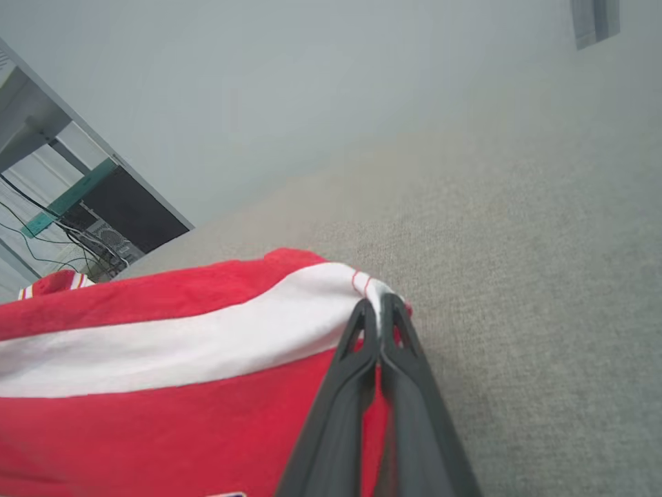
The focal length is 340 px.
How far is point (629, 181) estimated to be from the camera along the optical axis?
0.487ft

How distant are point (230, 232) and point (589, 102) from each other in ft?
1.166

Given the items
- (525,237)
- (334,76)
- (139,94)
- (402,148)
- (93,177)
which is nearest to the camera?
(525,237)

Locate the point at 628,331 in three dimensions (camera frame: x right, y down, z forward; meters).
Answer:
(0.106, 0.029, 0.106)

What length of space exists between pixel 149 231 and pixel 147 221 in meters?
0.055

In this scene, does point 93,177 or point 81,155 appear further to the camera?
point 81,155

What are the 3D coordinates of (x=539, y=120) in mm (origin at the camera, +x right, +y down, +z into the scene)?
(145, -90, 228)

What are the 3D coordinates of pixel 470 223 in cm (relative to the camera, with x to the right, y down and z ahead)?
(7.9, -1.4, 18.8)

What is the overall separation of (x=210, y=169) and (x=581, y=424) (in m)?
0.862

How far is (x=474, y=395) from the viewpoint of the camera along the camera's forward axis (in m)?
0.122

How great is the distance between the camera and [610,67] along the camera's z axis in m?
0.231

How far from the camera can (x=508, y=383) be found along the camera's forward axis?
11.8cm

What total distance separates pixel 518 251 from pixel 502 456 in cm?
9.2

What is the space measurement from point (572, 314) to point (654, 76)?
0.191 meters

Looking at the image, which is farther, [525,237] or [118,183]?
[118,183]

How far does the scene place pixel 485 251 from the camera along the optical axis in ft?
0.548

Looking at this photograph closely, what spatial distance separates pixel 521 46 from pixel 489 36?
0.187ft

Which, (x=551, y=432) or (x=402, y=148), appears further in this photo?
(x=402, y=148)

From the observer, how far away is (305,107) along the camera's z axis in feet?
2.290

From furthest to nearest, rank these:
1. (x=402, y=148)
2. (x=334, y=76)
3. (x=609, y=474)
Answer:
(x=334, y=76) > (x=402, y=148) > (x=609, y=474)

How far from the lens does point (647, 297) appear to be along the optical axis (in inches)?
4.31

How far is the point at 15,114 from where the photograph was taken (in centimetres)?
93.3

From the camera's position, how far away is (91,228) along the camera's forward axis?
141.5cm
